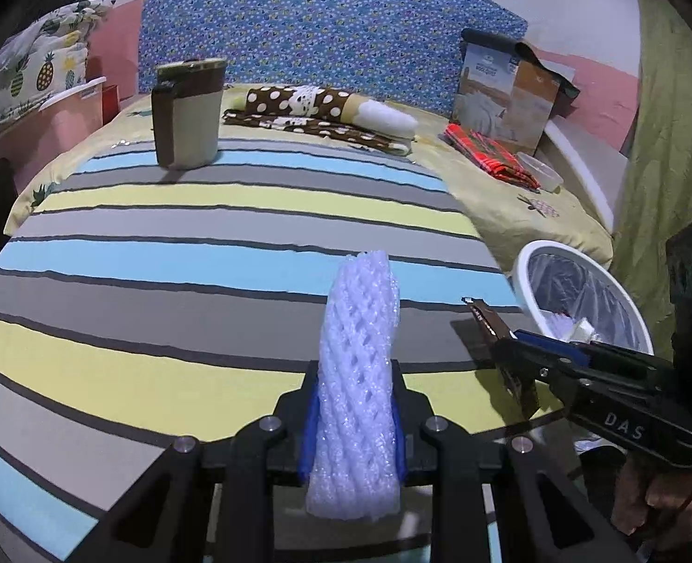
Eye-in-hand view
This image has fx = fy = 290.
As for the cardboard box at 505,100 and the spotted brown fabric roll at 319,109, the farther away is the cardboard box.
Looking through the camera, the spot at 257,435 is about seven centimetres away.
The estimated depth of the spot at 136,239 from the camera is twenty centimetres.
Of the striped cloth at 170,263 and the small plastic tub at 540,175, the one nearer the lens is the striped cloth.
